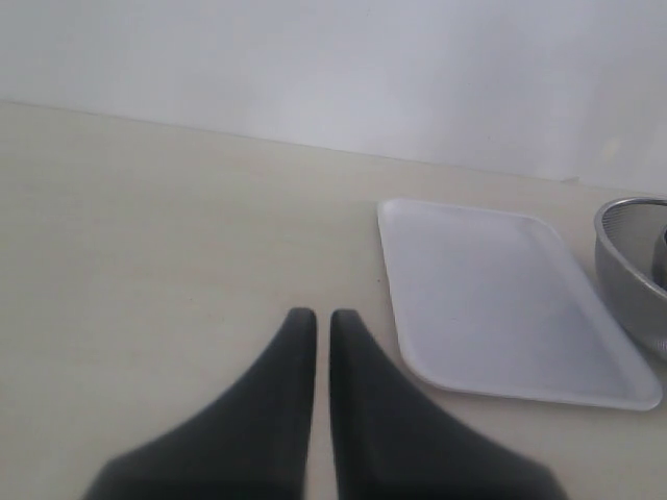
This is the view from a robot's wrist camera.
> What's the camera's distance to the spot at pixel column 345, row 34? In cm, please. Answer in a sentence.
That's 60.5 cm.
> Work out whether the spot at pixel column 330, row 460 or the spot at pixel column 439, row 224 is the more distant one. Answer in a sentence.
The spot at pixel column 439, row 224 is more distant.
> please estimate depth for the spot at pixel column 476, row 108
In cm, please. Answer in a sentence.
The camera is 65.7 cm from the spot at pixel column 476, row 108.
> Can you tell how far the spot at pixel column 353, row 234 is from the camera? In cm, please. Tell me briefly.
Roughly 50.3 cm.
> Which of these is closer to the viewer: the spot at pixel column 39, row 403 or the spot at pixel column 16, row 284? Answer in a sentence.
I'd say the spot at pixel column 39, row 403.
